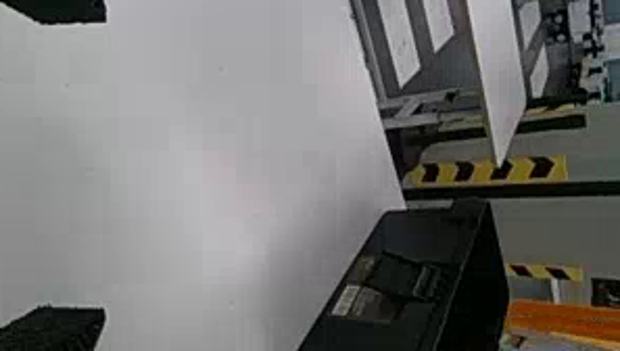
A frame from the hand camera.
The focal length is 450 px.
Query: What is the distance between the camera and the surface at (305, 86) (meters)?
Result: I'd estimate 0.54 metres.
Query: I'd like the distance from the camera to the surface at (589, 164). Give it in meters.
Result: The camera is 2.34 metres from the surface at (589, 164).
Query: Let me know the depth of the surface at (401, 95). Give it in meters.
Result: The camera is 2.69 metres from the surface at (401, 95).
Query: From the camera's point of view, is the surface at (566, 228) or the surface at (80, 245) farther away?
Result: Farther: the surface at (566, 228)
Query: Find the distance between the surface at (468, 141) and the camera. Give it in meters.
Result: Close to 2.67 metres.
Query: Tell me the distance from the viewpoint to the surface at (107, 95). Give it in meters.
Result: I'd say 0.32 metres.
